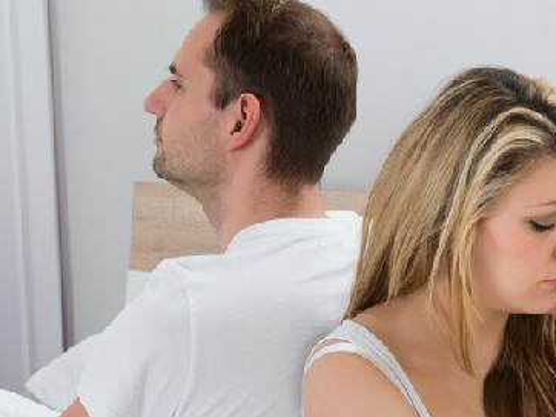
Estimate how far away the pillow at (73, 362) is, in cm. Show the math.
Edge pixels: (150, 273), (35, 400)
Physical size ~ 26.4 cm
Size in the image = sqrt((150 - 35)**2 + (400 - 273)**2) = 171 px
Focal length ~ 1400 px
Depth = focal length * physical size / size in the image = 1400 * 26.4 / 171 = 216.1 cm
